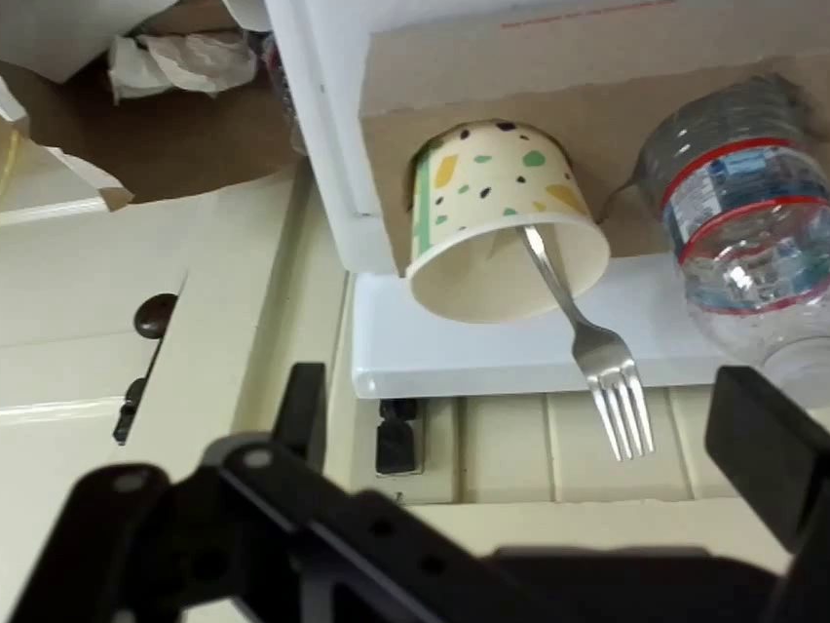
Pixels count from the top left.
more distant: the bottle seen at 775,261 or the patterned paper cup seen at 494,178 = the patterned paper cup
estimated width of the patterned paper cup seen at 494,178 = 3.1 in
est. distance the fork seen at 602,352 to the patterned paper cup seen at 494,178 = 4.1 in
